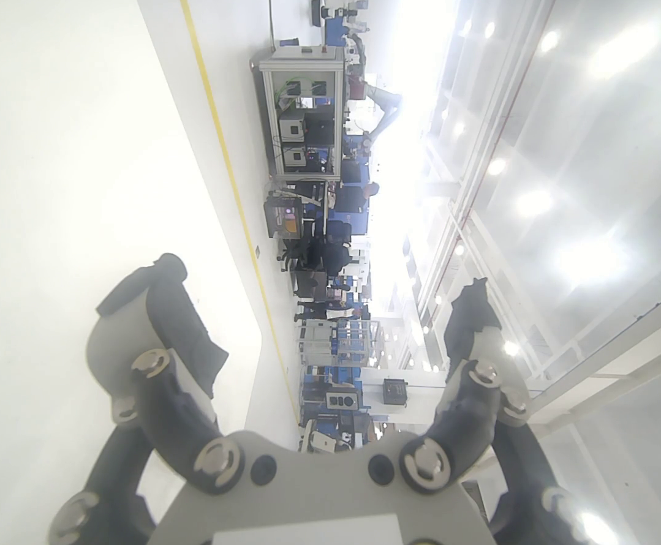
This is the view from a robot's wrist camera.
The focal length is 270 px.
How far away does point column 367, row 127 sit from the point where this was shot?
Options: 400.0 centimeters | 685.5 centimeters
400.0 centimeters
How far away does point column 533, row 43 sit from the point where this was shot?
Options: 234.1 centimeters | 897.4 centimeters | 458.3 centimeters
458.3 centimeters
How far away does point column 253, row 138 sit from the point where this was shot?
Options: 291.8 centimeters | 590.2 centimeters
291.8 centimeters
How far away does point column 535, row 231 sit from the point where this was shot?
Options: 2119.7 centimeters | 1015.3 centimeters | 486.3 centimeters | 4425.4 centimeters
486.3 centimeters
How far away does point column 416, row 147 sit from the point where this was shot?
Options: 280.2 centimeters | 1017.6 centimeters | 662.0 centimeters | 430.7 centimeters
662.0 centimeters
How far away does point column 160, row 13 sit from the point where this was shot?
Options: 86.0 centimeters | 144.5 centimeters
144.5 centimeters
